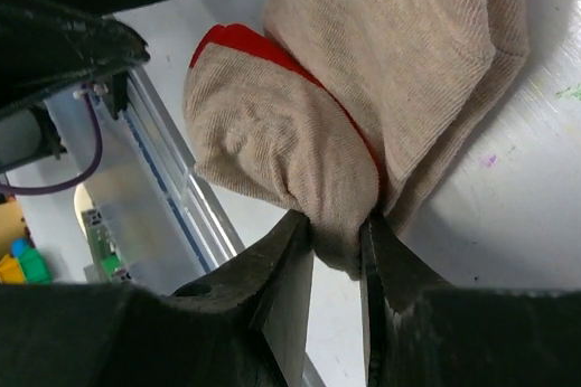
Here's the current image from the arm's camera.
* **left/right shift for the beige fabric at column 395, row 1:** Right by 0.015 m.
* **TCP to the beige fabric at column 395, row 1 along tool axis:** 0.008 m.
